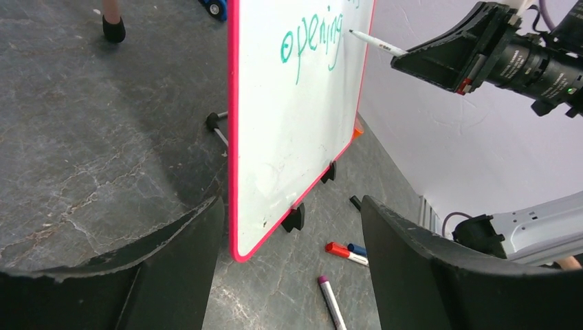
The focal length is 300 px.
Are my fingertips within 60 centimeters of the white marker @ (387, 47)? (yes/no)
yes
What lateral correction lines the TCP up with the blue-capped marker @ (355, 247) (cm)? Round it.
right by 9 centimeters
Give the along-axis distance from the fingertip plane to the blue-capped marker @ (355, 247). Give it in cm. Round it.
10 centimeters
